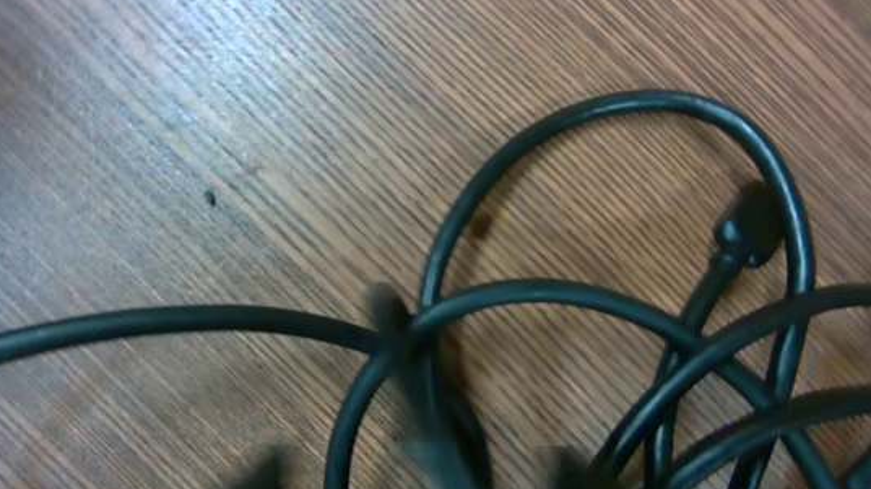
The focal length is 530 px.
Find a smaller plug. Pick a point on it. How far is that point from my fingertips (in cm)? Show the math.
Where the fingertips would meet: at (424, 471), depth ≈ 9.5 cm
Smaller plug: at (746, 231), depth ≈ 13.6 cm
Ahead = object depth - fingertip depth = 13.6 - 9.5 = 4.1 cm
Right of the fingertips ≈ 8.4 cm
Down from the fingertips ≈ -4.7 cm
Straight-line distance = √(ahead² + right² + down²) = √(4.1² + 8.4² + (-4.7)²) = 10.5 cm
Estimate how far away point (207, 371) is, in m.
0.141
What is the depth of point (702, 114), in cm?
13.7
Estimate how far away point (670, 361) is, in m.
0.132
